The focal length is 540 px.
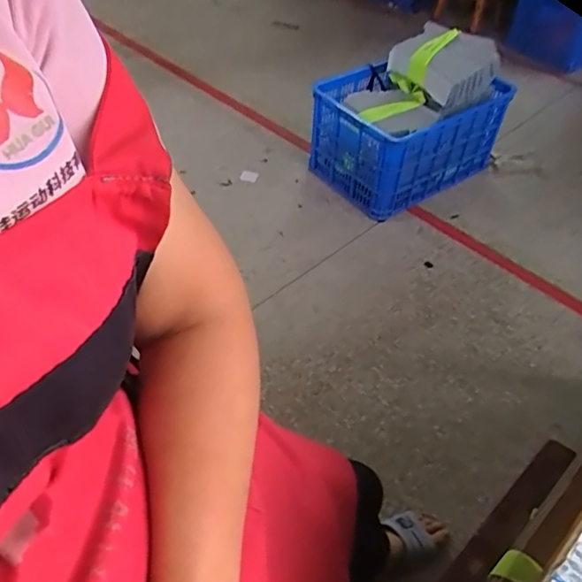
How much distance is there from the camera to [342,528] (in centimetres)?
57.2

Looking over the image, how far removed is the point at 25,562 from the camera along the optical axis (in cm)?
21.6

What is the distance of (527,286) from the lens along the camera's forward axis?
5.334 feet

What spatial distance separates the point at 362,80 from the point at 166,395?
1.71m

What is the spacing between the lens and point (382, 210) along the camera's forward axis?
165.8 cm

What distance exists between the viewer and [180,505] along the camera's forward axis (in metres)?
0.30

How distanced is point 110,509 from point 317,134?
1.60 metres

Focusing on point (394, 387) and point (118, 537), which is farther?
point (394, 387)

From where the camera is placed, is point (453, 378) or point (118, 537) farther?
point (453, 378)

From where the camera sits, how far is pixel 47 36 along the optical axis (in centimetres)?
21.7

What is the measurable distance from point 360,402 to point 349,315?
29.3cm

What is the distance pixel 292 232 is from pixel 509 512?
3.164 ft

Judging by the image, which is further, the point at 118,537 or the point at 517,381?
the point at 517,381

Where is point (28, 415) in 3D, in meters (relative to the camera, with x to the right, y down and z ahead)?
(-0.094, 0.045, 0.195)

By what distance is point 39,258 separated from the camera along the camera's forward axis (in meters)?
0.20

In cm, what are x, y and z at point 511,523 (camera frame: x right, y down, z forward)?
(45.5, 47.8, 112.0)

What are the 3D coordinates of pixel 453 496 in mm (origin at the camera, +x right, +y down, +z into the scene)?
(349, 442, 1169)

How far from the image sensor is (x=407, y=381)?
1360 millimetres

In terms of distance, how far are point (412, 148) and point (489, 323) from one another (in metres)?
0.56

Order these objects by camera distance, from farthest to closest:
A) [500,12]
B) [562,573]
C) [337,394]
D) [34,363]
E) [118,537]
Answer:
[500,12], [337,394], [562,573], [118,537], [34,363]

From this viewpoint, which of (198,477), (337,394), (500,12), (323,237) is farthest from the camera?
(500,12)

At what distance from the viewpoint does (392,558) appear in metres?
1.00

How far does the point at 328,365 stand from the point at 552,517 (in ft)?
1.89
